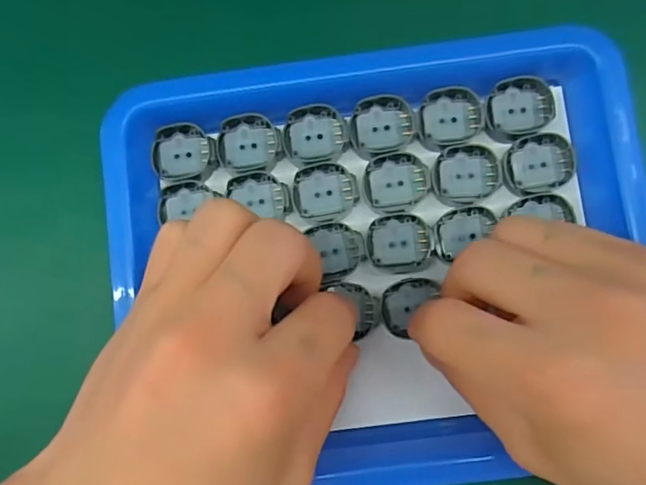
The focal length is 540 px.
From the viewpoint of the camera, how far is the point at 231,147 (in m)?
0.238

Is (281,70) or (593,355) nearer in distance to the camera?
(593,355)

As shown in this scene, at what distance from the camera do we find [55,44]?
1.207 ft

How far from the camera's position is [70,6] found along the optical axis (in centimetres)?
37.4

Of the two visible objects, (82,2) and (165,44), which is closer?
(82,2)

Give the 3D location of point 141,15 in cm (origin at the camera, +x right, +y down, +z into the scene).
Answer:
(-14.3, -17.9, 42.4)

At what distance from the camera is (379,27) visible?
51.6cm

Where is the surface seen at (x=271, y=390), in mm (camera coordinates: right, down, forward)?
(-14, 40, 146)

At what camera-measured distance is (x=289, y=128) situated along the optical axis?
238 millimetres

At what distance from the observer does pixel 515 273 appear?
6.77 inches

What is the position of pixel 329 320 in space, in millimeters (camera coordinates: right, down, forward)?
(2, 25, 173)

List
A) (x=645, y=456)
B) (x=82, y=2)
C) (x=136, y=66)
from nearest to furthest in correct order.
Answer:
(x=645, y=456) → (x=82, y=2) → (x=136, y=66)

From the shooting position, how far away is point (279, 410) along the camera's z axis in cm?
14.7

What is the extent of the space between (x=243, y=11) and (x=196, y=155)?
11.48 inches

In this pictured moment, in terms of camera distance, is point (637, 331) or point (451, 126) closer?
point (637, 331)

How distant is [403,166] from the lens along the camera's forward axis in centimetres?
23.5

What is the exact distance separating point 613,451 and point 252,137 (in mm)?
178

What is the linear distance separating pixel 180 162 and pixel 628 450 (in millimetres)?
197

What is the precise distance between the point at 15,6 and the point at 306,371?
32.5 cm

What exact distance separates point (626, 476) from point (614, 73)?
0.505 ft

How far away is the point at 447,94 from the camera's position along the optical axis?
0.236 metres

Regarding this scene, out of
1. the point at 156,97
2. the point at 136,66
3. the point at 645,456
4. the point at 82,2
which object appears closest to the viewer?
the point at 645,456

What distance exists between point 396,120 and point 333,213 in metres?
0.049
